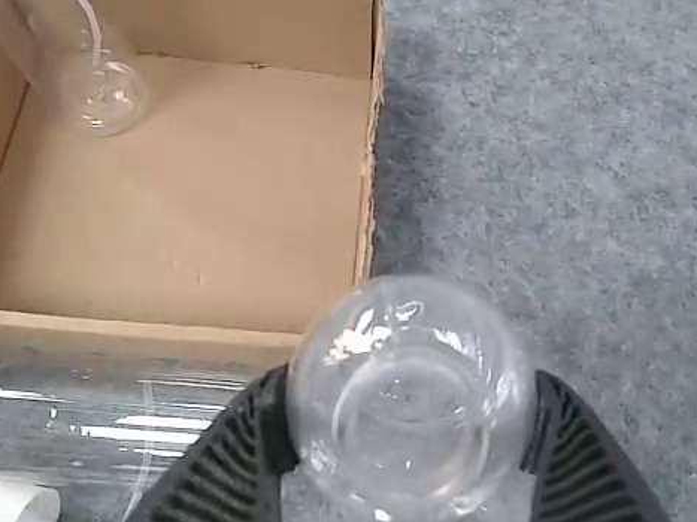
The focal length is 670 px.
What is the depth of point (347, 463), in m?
0.12
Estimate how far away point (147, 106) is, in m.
0.33
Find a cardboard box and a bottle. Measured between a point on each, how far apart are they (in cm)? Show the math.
Cardboard box: at (190, 239), depth ~ 30.4 cm
Bottle: at (30, 422), depth ~ 25.9 cm
Difference in the image plane ~ 8.6 cm
Depth difference = 30.4 - 25.9 = 4.5 cm
Total distance = sqrt(difference in the image plane**2 + depth difference**2) = sqrt(8.6**2 + 4.5**2) = 9.7 cm
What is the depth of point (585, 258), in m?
0.33
